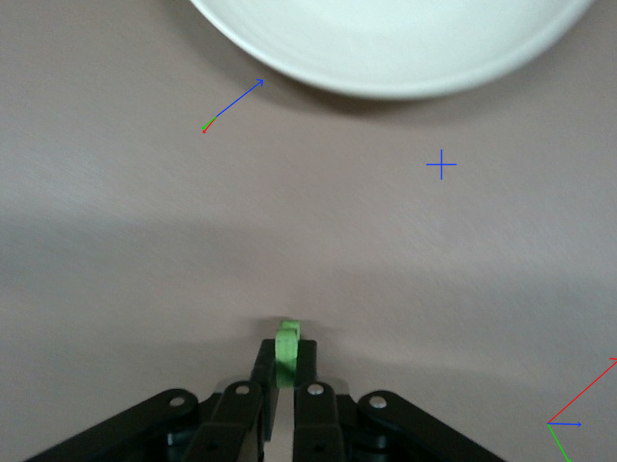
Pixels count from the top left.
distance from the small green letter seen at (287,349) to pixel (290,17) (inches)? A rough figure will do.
approx 5 inches
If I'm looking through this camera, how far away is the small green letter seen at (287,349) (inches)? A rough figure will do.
The camera is 6 inches from the small green letter seen at (287,349).
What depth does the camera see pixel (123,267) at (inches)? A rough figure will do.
6 inches from the camera.
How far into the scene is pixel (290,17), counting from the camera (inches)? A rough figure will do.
Close to 6 inches.
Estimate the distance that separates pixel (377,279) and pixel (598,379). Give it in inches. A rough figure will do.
The distance is about 4 inches.
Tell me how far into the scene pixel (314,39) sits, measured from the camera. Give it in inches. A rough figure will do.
Looks like 6 inches.
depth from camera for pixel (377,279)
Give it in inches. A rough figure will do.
6 inches from the camera.
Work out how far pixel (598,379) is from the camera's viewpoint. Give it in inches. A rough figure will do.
The camera is 7 inches from pixel (598,379).
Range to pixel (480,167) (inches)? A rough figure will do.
The camera is 7 inches from pixel (480,167).
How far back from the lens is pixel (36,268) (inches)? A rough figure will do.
I'd say 6 inches.
